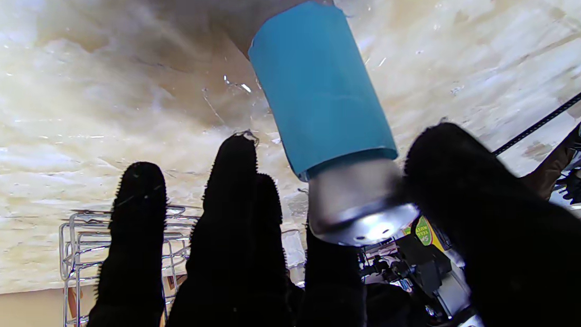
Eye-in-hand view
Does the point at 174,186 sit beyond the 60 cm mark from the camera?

no

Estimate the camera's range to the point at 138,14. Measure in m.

~0.102 m

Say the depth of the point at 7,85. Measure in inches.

~4.2 in

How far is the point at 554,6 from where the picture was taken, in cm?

~18.0 cm

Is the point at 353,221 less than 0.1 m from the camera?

yes

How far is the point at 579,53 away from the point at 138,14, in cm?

~31.8 cm

